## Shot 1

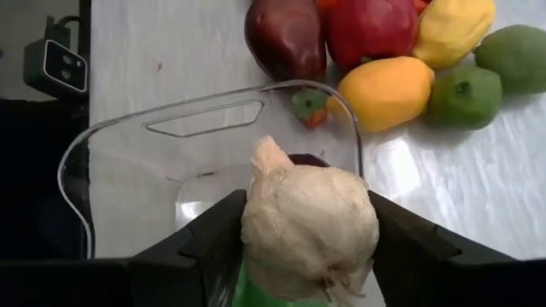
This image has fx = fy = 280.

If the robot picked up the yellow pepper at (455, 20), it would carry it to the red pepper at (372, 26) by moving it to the left in the frame.
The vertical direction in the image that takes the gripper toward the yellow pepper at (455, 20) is up.
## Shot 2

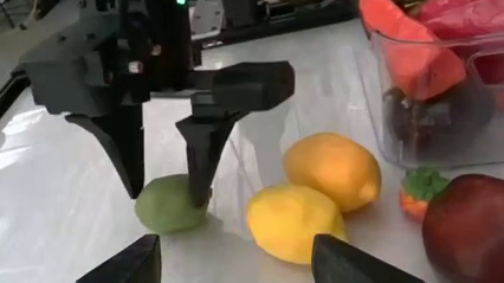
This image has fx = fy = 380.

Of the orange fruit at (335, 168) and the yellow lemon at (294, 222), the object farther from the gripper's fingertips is the orange fruit.
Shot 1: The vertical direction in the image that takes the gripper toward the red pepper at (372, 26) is up.
